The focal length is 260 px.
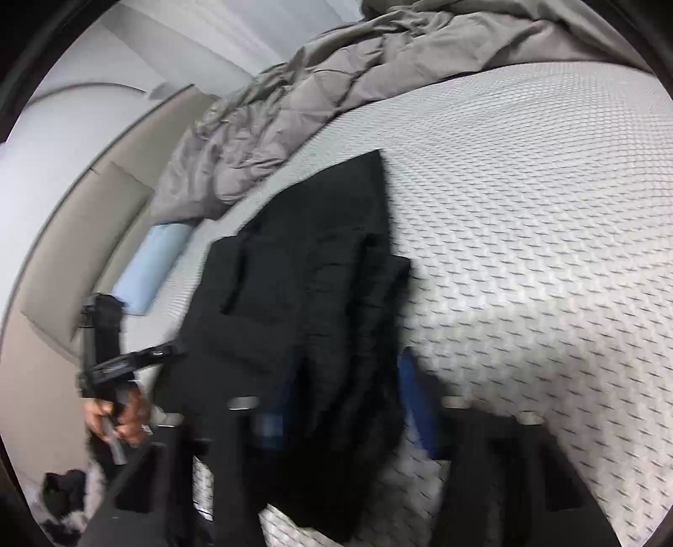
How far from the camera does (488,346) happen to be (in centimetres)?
11.9

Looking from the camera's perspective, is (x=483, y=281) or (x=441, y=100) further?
(x=441, y=100)

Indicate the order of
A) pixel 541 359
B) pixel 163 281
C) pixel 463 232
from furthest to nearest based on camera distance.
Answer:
1. pixel 163 281
2. pixel 463 232
3. pixel 541 359

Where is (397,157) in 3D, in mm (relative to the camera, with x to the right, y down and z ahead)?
(62, -155, 276)

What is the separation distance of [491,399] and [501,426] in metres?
0.05

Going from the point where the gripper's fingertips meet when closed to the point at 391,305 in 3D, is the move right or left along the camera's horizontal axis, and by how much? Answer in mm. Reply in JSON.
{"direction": "right", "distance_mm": 29}

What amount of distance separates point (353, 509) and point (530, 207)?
0.22m

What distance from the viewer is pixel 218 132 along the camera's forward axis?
0.72 metres

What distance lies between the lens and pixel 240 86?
4.813ft

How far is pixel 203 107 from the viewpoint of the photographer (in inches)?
56.99

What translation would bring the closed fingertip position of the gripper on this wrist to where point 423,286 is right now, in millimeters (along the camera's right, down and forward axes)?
(50, -37, 35)

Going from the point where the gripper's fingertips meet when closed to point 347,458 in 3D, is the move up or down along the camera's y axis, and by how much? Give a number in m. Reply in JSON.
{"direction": "down", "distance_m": 0.054}

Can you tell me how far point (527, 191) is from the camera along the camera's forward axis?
0.479ft

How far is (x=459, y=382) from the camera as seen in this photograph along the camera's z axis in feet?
0.39

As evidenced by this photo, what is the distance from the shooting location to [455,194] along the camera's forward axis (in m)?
0.19

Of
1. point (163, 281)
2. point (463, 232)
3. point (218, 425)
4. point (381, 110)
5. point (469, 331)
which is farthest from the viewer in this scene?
point (163, 281)

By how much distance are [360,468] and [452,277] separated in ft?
0.41

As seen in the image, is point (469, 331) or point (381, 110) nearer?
point (469, 331)

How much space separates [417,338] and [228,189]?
0.69m

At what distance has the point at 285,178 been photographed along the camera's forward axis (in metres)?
0.50

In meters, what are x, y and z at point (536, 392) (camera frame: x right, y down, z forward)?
(0.092, 0.050, 0.091)

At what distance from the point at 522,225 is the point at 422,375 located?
12.3 cm

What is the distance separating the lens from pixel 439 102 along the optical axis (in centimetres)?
29.9

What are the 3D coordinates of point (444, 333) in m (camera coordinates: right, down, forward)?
(0.057, 0.027, 0.139)

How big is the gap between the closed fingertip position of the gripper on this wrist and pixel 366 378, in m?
0.02

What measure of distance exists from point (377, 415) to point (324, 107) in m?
0.64

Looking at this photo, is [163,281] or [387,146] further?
[163,281]
